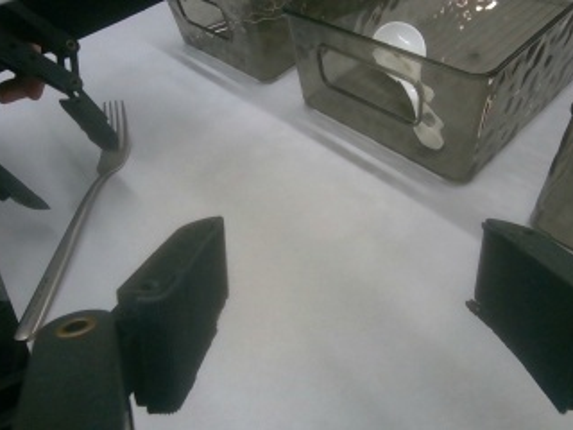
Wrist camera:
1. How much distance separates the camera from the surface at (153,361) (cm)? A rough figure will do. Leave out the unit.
7
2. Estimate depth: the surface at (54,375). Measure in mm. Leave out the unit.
56
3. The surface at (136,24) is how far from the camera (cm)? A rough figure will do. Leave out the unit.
48
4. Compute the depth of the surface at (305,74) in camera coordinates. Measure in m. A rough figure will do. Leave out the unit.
0.29
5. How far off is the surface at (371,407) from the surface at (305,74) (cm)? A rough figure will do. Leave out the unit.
22
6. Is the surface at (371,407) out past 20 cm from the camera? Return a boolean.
False
